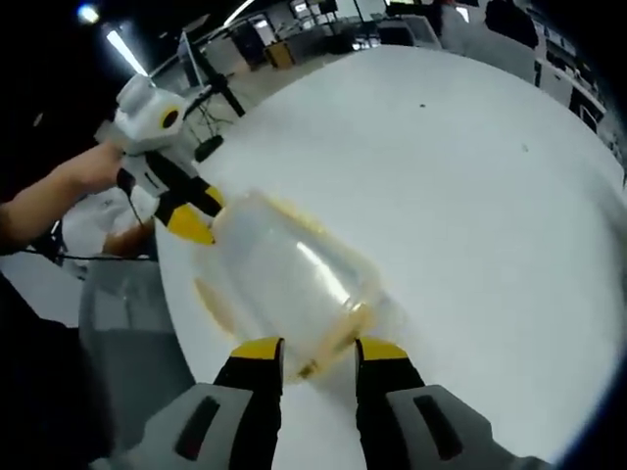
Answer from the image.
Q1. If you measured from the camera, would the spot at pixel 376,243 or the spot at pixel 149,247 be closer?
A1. spot at pixel 376,243

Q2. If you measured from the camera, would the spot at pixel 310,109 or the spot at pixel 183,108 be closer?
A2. spot at pixel 183,108

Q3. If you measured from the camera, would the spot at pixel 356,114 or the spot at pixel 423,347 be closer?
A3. spot at pixel 423,347

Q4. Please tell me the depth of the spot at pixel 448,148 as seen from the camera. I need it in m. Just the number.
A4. 0.236

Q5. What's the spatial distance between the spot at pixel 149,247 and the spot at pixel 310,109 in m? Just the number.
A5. 0.726

